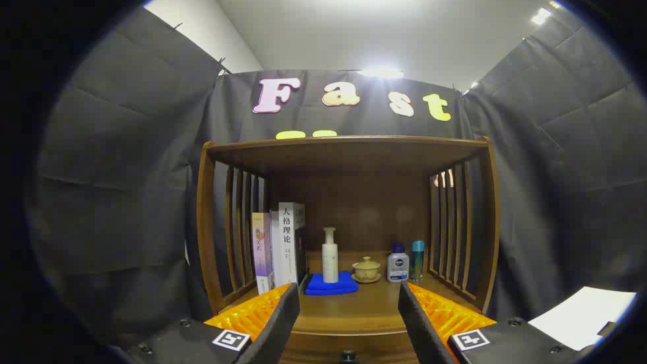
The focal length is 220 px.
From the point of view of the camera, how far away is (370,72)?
1321 mm

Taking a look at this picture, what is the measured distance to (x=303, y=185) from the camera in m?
0.705

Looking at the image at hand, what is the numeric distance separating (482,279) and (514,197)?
0.873 meters

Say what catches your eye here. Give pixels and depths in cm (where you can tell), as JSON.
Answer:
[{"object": "white ceiling", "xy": [335, 27]}, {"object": "brown wooden cabinet", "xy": [348, 218], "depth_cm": 66.8}]

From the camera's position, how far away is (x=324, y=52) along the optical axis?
2.186 metres

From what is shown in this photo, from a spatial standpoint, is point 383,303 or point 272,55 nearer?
point 383,303

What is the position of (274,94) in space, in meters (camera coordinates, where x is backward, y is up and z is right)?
(-1.216, 0.619, -0.319)

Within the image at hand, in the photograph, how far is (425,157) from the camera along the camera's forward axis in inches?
17.19

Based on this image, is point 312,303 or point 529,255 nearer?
point 312,303

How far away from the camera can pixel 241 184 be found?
1.739 ft

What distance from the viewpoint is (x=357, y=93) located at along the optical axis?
1.235m

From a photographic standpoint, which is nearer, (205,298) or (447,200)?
(447,200)

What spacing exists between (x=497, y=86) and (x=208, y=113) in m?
1.839

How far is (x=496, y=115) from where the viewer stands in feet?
3.273

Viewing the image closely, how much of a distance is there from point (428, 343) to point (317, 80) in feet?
4.776

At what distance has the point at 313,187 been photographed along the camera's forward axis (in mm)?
700

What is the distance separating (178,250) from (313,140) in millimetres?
866

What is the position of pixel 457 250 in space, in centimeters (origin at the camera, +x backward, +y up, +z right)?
(-42.6, -18.9, 32.2)
